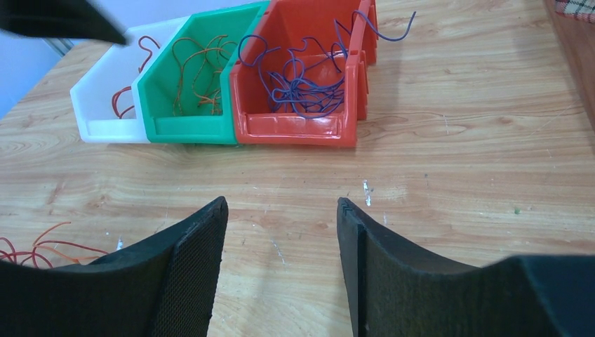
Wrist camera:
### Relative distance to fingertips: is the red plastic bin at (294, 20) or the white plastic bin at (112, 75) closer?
the red plastic bin

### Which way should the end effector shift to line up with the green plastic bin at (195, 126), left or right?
left

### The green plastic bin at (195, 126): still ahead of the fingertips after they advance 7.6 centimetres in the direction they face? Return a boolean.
true

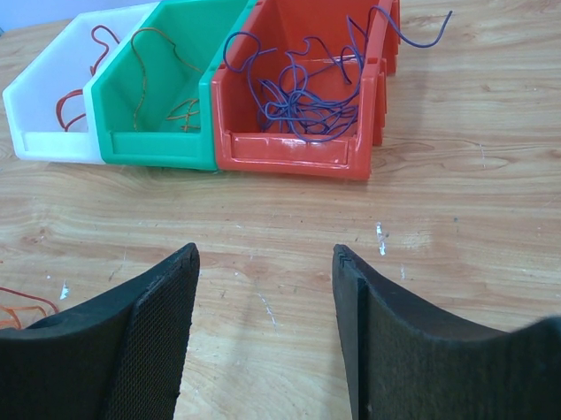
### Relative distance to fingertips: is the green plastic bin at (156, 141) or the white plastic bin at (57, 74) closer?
the green plastic bin

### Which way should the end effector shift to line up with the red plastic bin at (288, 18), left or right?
right

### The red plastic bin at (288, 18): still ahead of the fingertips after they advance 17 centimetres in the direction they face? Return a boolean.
true

